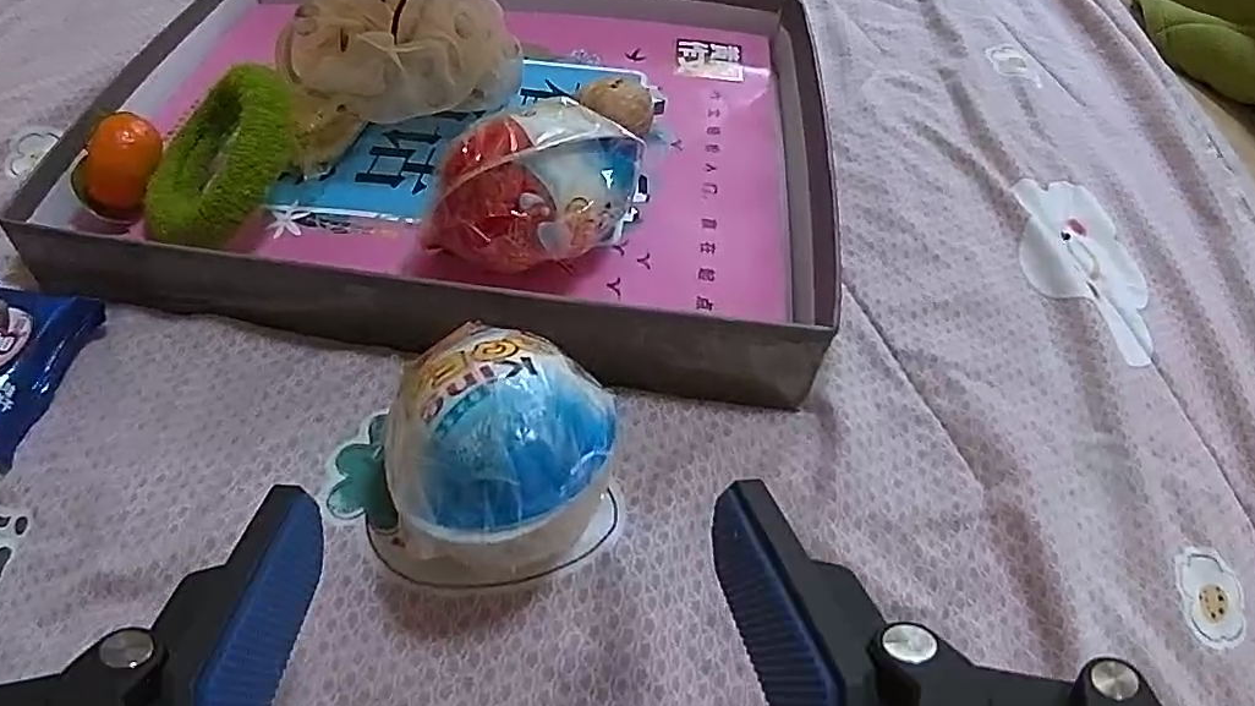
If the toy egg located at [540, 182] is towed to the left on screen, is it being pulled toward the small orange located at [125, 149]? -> yes
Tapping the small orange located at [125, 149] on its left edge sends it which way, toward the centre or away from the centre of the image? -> toward the centre
